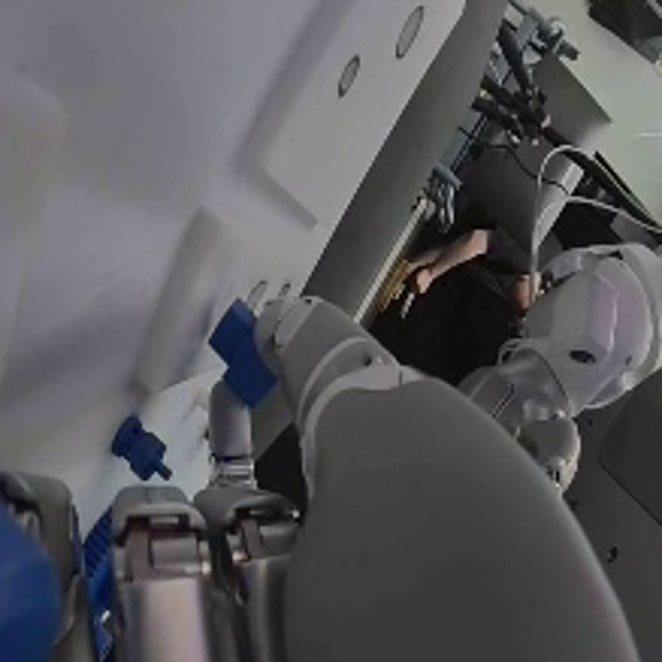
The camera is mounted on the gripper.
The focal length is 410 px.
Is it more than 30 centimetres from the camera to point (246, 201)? No
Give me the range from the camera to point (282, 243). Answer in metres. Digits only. 0.182
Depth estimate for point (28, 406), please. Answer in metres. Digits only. 0.080
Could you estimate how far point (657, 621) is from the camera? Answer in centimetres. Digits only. 133.4
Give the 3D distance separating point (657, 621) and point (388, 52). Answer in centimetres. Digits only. 221.4
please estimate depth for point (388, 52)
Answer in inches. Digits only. 6.5
